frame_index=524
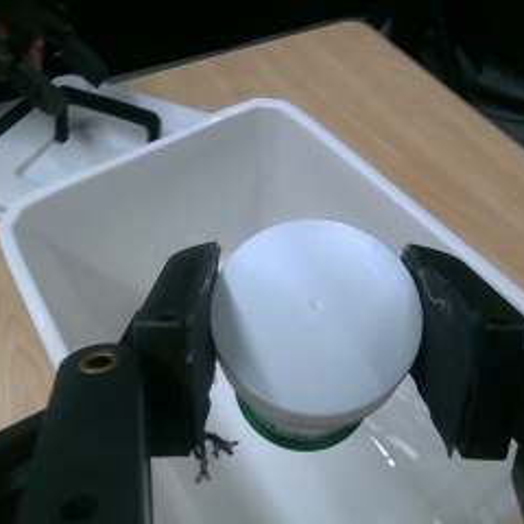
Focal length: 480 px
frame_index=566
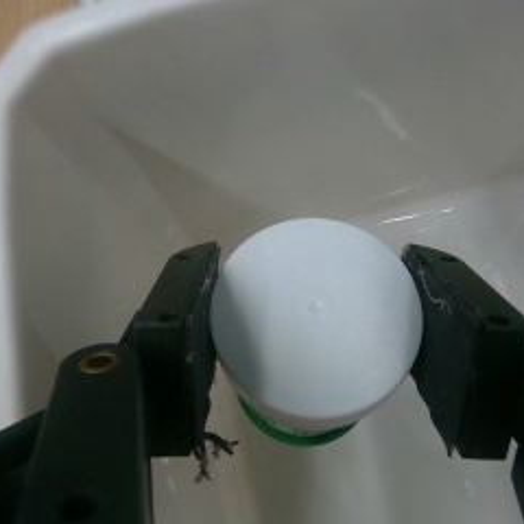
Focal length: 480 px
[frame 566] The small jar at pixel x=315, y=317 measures 4.0 cm across.
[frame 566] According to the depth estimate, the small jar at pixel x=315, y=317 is 8.9 cm from the camera.
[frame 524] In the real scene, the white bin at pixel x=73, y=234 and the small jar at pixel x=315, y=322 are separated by 22.0 cm, point to point.
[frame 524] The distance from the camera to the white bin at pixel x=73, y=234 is 27.1 cm.
